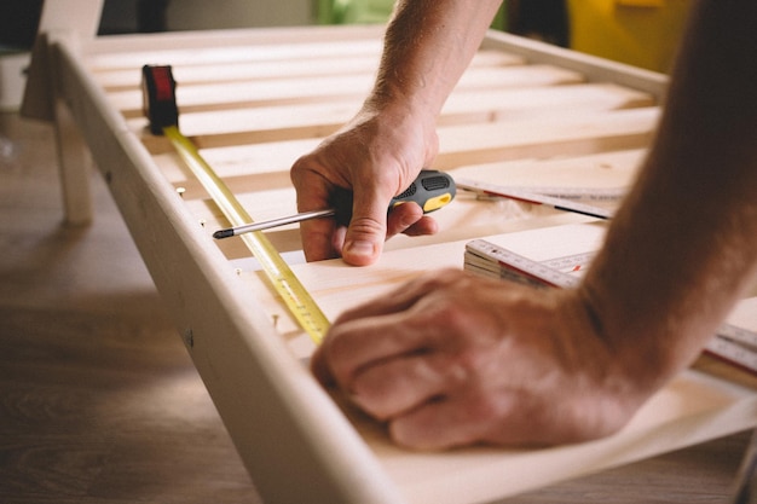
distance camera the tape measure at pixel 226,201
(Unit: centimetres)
96.1 cm
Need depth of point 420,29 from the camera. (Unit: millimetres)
1000 mm
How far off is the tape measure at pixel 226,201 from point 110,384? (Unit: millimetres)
389 mm
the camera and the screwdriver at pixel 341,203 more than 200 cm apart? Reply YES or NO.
NO
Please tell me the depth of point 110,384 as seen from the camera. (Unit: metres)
1.250 m
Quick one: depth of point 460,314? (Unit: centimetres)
64.3 cm
